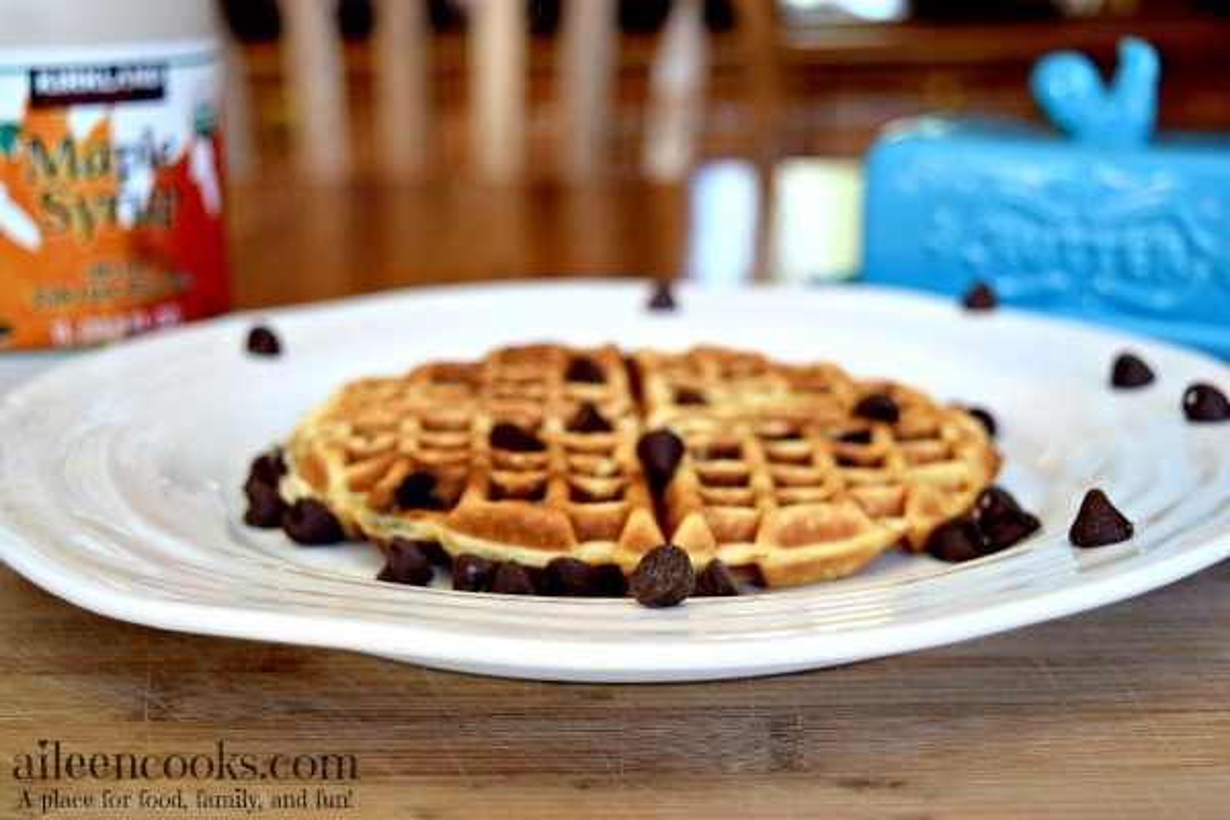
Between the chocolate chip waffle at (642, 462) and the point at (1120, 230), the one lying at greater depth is the point at (1120, 230).
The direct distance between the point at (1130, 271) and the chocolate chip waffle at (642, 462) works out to 0.21 meters.
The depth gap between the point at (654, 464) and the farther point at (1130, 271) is 0.15 meters.
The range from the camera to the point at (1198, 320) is 0.67 meters.
